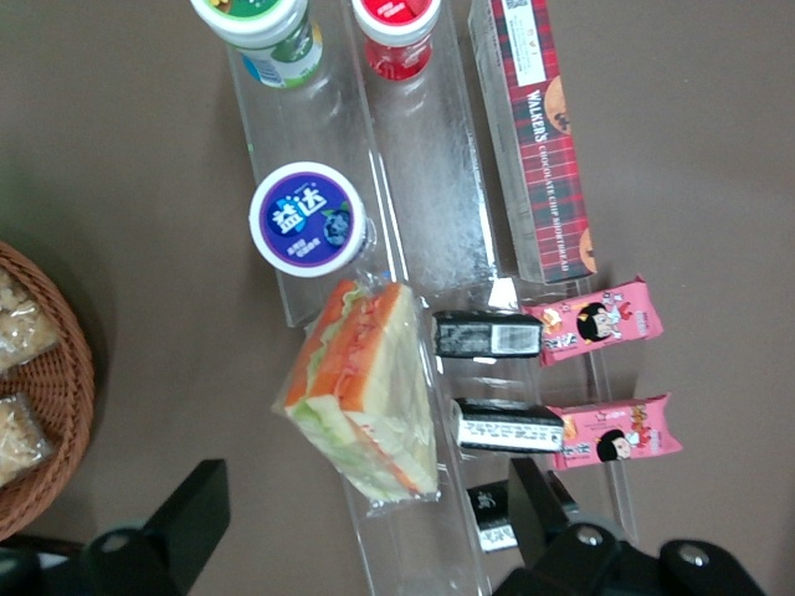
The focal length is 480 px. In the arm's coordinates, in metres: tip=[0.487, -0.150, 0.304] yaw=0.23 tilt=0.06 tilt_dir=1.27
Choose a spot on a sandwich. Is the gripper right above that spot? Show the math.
Sandwich: pixel (357, 388)
Spot straight below the gripper: (377, 409)
Offset right in the picture ≈ -0.009 m
Offset up in the picture ≈ 0.010 m
Picture right, in the arm's axes = (cos(yaw), sin(yaw)) = (cos(0.23), sin(0.23)) = (0.974, 0.228)
Picture up, in the arm's axes = (-sin(yaw), cos(yaw)) = (-0.228, 0.974)
Move = offset right × picture right + offset up × picture up = -0.009 × (0.974, 0.228) + 0.010 × (-0.228, 0.974) = (-0.011, 0.008) m
Goal = tip + move = (0.487, -0.150) + (-0.011, 0.008) = (0.476, -0.142) m
Length of the move = √((-0.011)² + 0.008²) = 0.014 m
Lined up (within 0.02 m)? 0.014 < 0.02, so yes
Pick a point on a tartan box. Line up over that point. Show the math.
Tartan box: pixel (512, 30)
Spot straight below the gripper: (377, 409)
Offset right in the picture ≈ 0.099 m
Offset up in the picture ≈ 0.230 m
Picture right, in the arm's axes = (cos(yaw), sin(yaw)) = (cos(0.23), sin(0.23)) = (0.974, 0.228)
Picture up, in the arm's axes = (-sin(yaw), cos(yaw)) = (-0.228, 0.974)
Move = offset right × picture right + offset up × picture up = 0.099 × (0.974, 0.228) + 0.230 × (-0.228, 0.974) = (0.044, 0.247) m
Goal = tip + move = (0.487, -0.150) + (0.044, 0.247) = (0.531, 0.097) m
Length of the move = √(0.044² + 0.247²) = 0.251 m
Lined up already (within 0.02 m)? 0.251 ≥ 0.02, so no
